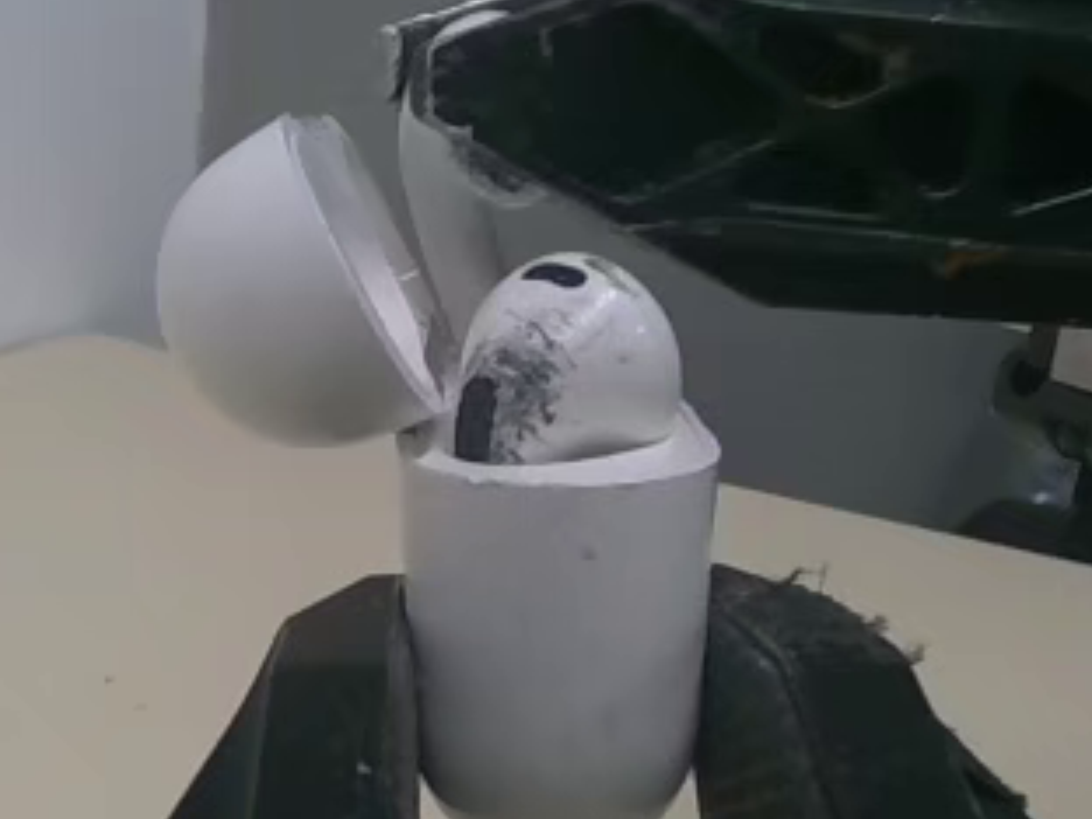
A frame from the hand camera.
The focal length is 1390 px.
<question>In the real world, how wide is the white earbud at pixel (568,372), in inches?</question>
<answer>0.5</answer>
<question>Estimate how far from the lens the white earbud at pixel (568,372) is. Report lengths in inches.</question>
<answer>3.2</answer>
